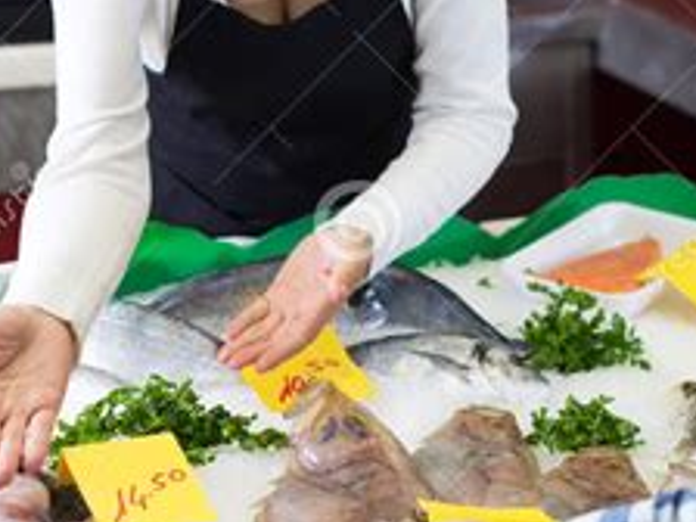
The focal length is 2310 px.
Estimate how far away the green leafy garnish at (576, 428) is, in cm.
184.0
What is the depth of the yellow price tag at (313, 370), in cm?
189.0
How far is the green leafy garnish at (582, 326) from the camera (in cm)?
203.1
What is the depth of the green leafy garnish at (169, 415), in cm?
178.6
